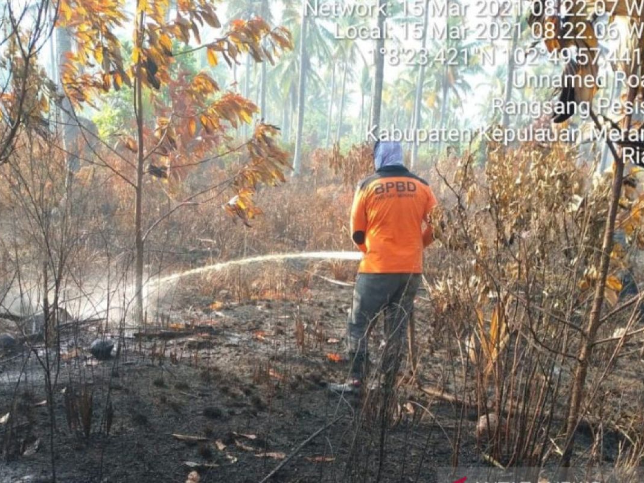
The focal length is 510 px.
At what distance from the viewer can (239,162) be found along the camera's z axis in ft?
57.0

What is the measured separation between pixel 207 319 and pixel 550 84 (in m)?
3.89

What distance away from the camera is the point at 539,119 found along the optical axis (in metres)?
6.90

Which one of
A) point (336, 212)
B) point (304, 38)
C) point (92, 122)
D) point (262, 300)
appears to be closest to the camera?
point (262, 300)

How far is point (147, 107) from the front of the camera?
15562 mm

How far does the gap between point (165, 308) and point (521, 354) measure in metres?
4.07

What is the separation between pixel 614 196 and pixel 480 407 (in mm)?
1545

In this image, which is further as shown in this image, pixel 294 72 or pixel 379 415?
pixel 294 72

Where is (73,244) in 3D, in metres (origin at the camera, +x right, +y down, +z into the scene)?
(-1.25, 0.01, 2.58)

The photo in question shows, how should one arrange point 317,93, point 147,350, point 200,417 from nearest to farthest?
point 200,417 → point 147,350 → point 317,93

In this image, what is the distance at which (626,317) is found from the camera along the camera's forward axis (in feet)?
14.7

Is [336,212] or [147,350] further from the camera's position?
[336,212]

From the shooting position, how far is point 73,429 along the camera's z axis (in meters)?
2.72

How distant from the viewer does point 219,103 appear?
406cm

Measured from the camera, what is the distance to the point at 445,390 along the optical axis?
3.48 meters

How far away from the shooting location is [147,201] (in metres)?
9.59

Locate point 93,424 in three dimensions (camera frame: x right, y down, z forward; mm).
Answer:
(-1252, 1003, 2794)

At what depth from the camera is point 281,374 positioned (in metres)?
3.65

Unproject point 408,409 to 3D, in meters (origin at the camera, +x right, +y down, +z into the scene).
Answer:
(0.57, 1.10, 3.32)

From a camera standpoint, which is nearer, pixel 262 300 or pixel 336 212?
pixel 262 300

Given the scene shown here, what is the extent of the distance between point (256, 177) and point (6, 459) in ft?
8.32

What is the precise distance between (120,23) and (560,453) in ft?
13.3

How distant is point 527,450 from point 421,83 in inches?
1180
